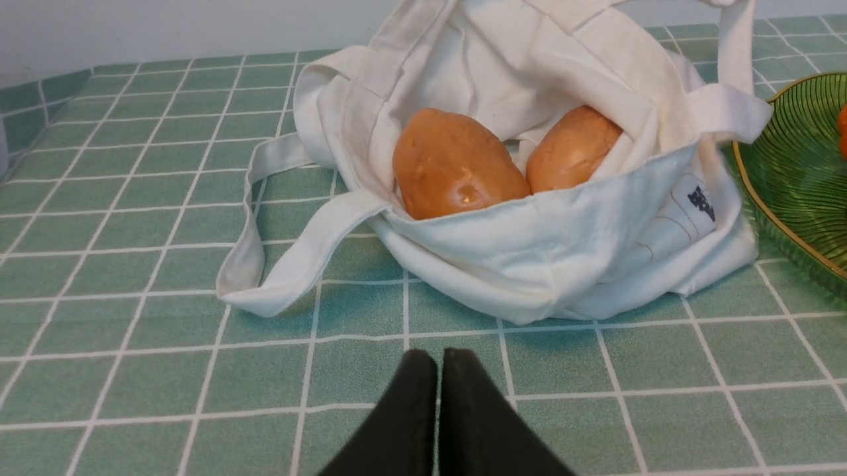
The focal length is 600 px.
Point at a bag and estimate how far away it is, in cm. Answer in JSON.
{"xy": [563, 251], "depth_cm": 26.9}
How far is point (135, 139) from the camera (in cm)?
43.8
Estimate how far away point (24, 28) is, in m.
0.501
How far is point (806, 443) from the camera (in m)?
0.247
